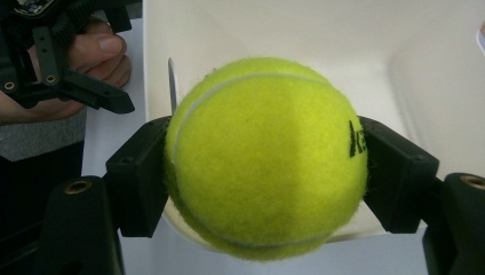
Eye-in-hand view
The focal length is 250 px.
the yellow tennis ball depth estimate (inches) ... 3
